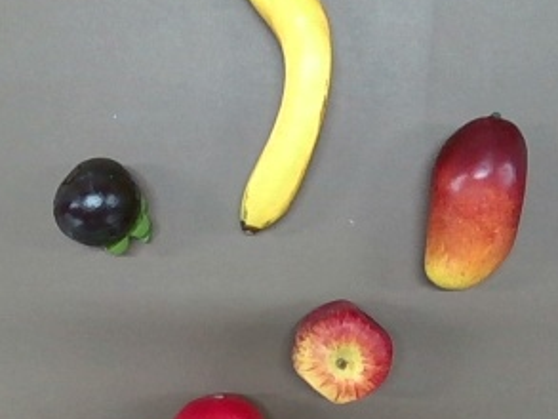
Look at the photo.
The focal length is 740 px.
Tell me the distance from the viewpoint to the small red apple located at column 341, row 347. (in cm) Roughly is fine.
about 50 centimetres

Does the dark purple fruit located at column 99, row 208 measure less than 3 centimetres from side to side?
no

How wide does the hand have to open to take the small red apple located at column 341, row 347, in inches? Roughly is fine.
about 3 inches

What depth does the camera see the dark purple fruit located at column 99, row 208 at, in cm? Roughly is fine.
about 50 centimetres

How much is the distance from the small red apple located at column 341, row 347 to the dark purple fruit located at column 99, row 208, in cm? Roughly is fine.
about 19 centimetres

